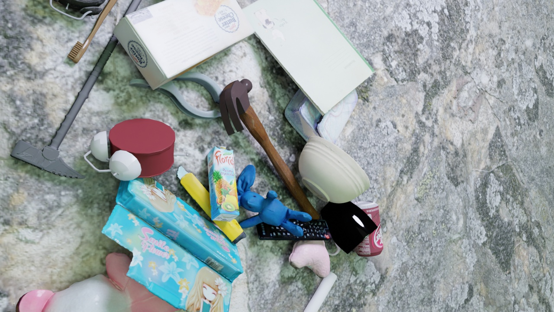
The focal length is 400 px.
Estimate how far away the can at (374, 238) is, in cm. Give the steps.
Edges: (368, 201), (368, 256)
Real size across the view ~ 12.1 cm
Apparent size = 256 - 201 = 55 px
Depth = focal length * real size / apparent size = 400 * 12.1 / 55 = 88.0 cm
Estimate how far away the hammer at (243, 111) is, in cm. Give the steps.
Edges: (241, 80), (313, 219)
Real size across the view ~ 29.4 cm
Apparent size = sqrt((313 - 241)**2 + (219 - 80)**2) = 157 px
Depth = focal length * real size / apparent size = 400 * 29.4 / 157 = 74.9 cm
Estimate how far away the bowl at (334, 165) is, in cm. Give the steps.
Edges: (306, 143), (367, 189)
Real size across the view ~ 14.8 cm
Apparent size = sqrt((367 - 306)**2 + (189 - 143)**2) = 76 px
Depth = focal length * real size / apparent size = 400 * 14.8 / 76 = 77.9 cm
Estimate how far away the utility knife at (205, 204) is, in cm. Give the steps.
Edges: (177, 170), (241, 239)
Real size across the view ~ 15.8 cm
Apparent size = sqrt((241 - 177)**2 + (239 - 170)**2) = 94 px
Depth = focal length * real size / apparent size = 400 * 15.8 / 94 = 67.2 cm
